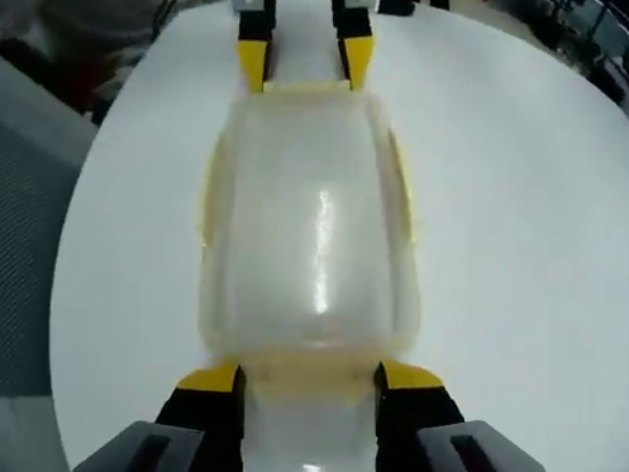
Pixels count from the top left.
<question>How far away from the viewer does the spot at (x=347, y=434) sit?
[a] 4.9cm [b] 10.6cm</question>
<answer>[b]</answer>
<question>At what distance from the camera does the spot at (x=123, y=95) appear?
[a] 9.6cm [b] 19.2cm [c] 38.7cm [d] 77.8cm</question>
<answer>[b]</answer>
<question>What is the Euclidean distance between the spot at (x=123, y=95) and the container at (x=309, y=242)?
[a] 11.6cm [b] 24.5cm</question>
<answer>[b]</answer>
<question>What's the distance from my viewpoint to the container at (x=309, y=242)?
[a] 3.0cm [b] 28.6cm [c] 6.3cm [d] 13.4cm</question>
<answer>[d]</answer>
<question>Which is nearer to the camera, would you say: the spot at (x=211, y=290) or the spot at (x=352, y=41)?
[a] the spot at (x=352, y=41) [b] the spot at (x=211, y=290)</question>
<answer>[b]</answer>
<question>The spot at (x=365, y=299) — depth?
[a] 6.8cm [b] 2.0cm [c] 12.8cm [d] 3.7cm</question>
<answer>[c]</answer>
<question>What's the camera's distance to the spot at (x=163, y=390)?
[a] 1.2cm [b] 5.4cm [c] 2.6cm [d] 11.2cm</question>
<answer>[d]</answer>
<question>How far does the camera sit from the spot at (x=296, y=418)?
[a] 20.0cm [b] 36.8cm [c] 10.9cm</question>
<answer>[c]</answer>
